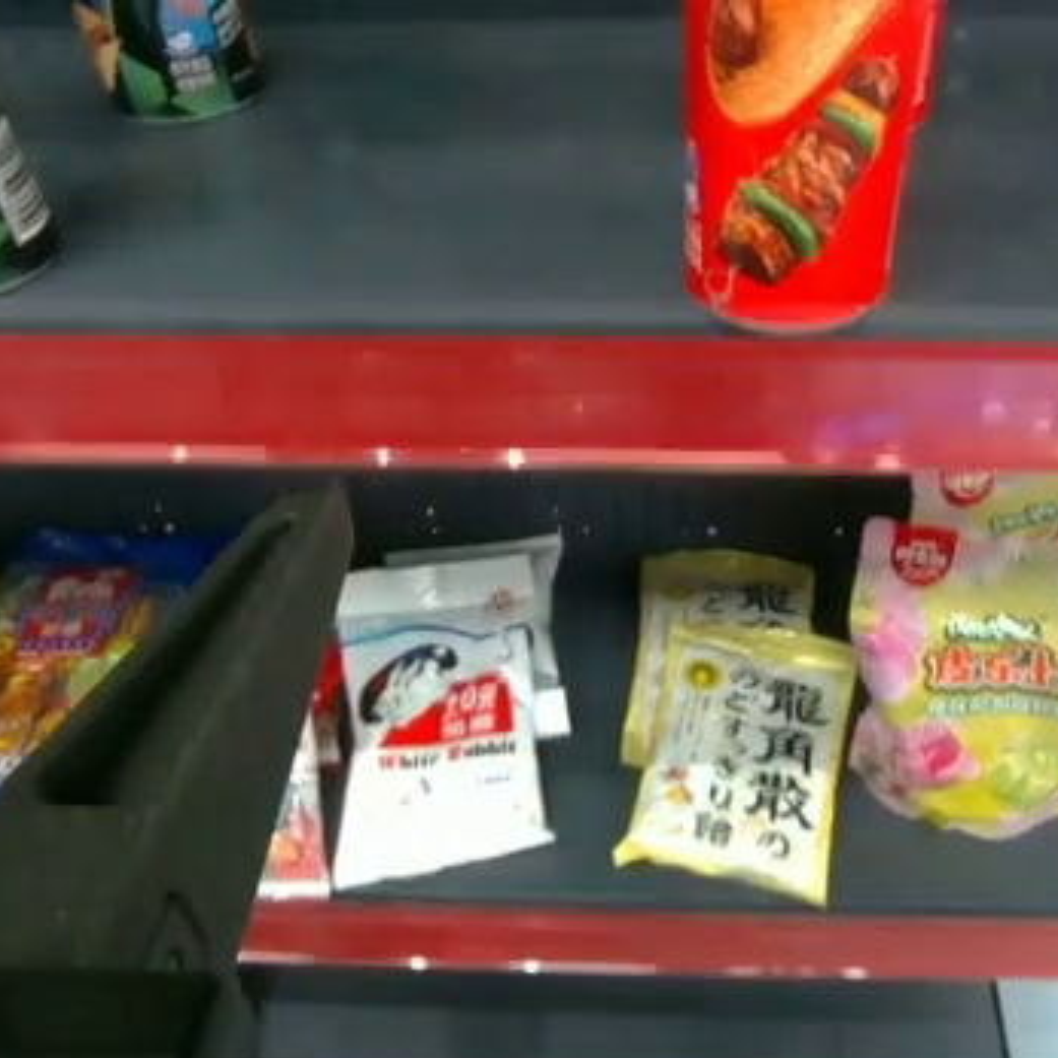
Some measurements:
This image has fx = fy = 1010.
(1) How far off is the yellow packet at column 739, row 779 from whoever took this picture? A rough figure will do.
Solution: about 63 centimeters
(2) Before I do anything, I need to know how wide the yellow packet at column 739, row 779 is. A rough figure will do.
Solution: about 12 centimeters
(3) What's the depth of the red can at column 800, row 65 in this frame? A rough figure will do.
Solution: about 25 centimeters
